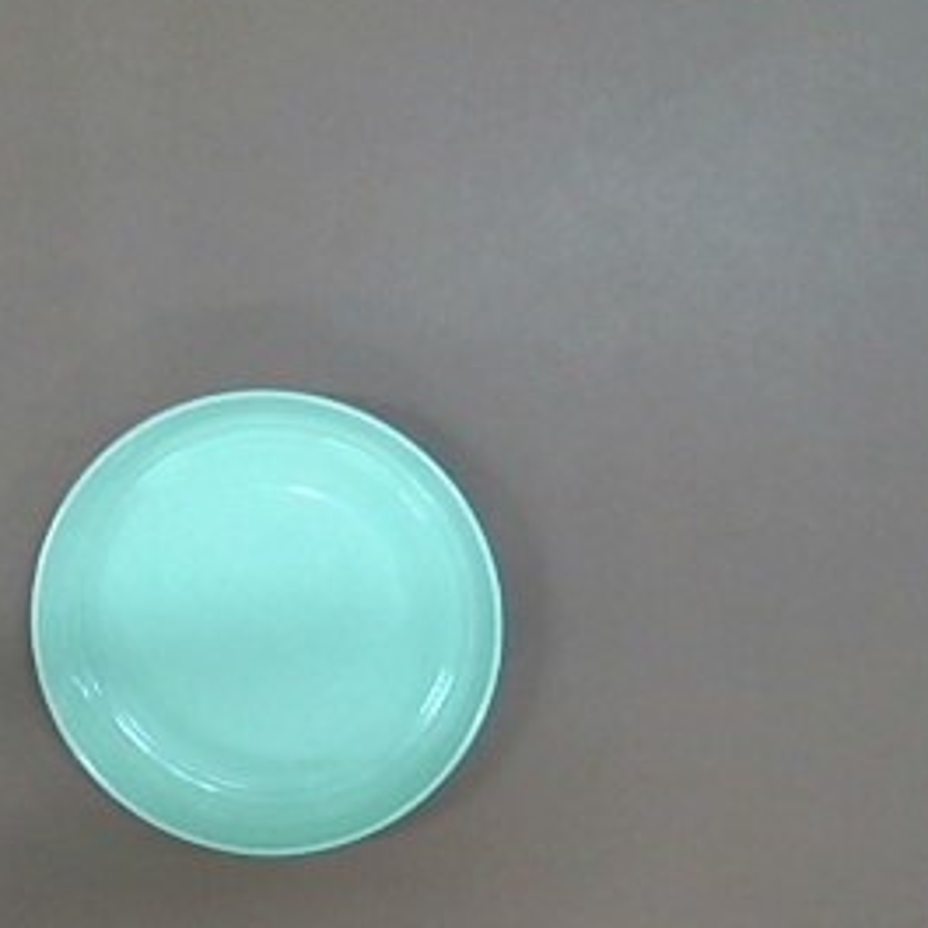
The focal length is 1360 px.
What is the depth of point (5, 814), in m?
0.612
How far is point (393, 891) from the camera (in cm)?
61.5
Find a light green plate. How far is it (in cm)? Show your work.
Position in the image: (264, 621)
Opposite edges: (33, 623), (499, 623)
Size in pixels = 499 - 33 = 466 px
Physical size ≈ 19.7 cm
Distance from the camera = focal length · physical size / size in pixels = 1360 · 19.7 / 466 = 57.5 cm
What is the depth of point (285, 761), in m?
0.601
